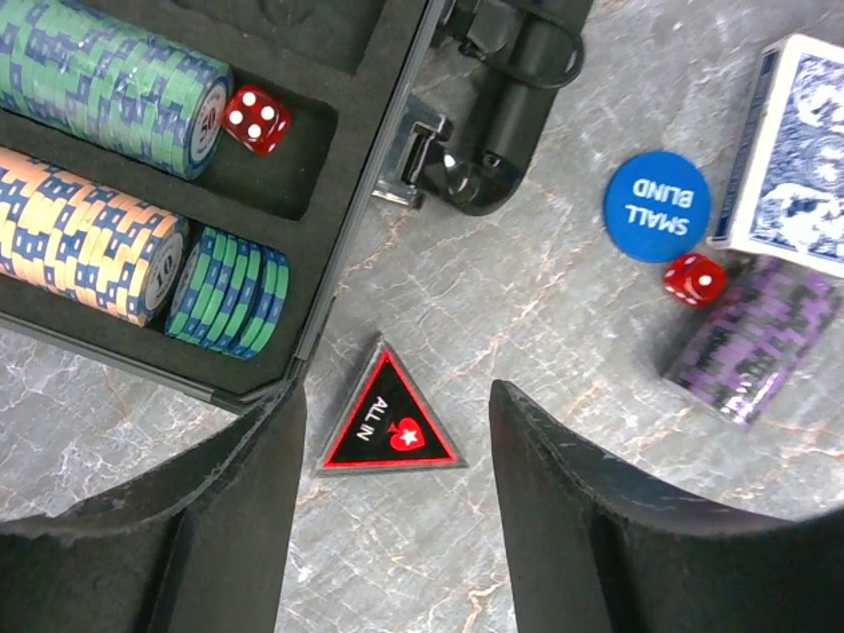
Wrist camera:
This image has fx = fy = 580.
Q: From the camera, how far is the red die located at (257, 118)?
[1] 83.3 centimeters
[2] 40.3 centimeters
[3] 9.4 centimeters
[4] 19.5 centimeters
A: 4
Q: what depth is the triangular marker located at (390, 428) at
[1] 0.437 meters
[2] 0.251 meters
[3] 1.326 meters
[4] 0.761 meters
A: 2
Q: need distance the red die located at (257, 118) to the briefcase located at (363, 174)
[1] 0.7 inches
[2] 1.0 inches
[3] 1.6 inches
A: 3
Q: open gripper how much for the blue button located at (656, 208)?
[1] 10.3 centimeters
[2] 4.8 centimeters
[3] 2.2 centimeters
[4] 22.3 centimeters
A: 2
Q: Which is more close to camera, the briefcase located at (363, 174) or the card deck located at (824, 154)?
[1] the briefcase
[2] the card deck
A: 1
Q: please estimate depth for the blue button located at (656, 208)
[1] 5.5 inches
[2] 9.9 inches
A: 2
